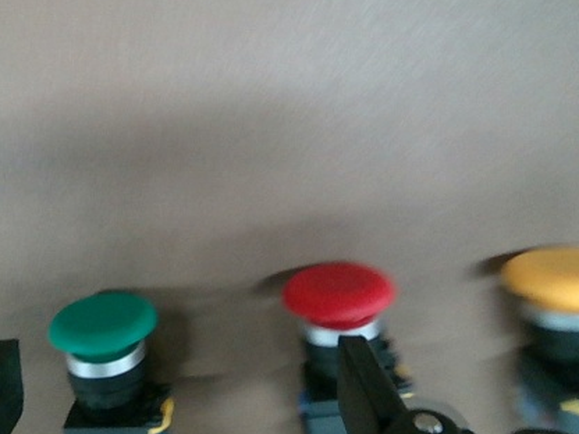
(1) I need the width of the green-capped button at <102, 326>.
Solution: 0.04 m
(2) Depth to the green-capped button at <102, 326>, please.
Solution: 0.19 m
